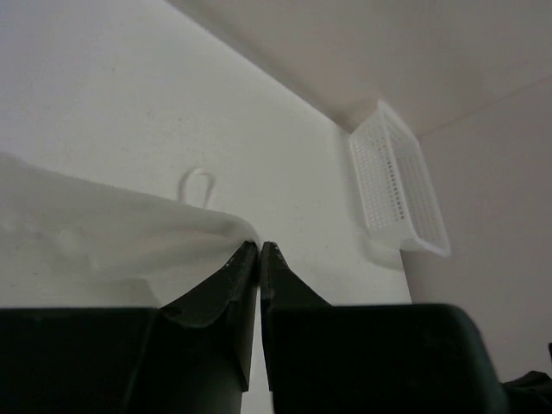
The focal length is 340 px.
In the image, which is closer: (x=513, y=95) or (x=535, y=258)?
(x=535, y=258)

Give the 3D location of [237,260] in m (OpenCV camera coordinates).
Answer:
(-0.011, 0.017, 0.116)

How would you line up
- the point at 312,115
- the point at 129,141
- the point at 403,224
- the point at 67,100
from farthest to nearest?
the point at 312,115 → the point at 403,224 → the point at 129,141 → the point at 67,100

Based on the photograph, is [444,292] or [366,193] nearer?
[366,193]

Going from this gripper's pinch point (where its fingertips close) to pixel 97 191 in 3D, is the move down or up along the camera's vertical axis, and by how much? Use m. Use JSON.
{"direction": "up", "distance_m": 0.036}

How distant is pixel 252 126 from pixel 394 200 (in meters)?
0.332

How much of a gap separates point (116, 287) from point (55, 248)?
6.1 centimetres

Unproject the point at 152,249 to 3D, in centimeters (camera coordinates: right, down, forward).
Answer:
(-11.9, 3.8, 34.1)

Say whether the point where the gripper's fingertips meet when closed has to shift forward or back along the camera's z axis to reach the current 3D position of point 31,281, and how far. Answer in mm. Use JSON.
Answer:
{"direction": "forward", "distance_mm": 111}

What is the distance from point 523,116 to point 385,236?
1.459ft

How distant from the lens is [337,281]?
58.3cm

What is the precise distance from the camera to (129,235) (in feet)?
1.080

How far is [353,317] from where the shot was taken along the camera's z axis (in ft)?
0.110

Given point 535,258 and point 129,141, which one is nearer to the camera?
point 129,141

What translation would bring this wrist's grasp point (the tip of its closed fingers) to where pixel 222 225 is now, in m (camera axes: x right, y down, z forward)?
(-0.053, 0.000, 0.267)

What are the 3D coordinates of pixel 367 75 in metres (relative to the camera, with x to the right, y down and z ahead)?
(0.207, -0.287, 0.703)

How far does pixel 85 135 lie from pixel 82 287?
151mm

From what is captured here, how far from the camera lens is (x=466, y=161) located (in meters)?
0.835

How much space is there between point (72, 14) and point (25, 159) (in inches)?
7.44

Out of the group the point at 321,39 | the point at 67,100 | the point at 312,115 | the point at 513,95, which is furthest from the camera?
the point at 513,95

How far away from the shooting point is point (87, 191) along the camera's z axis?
313 mm

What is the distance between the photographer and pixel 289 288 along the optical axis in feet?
0.298

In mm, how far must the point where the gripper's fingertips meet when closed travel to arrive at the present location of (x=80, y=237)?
221

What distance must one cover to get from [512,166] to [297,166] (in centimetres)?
53.0

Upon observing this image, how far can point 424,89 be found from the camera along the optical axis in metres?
0.754

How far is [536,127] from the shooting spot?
0.746m

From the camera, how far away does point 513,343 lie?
691 mm
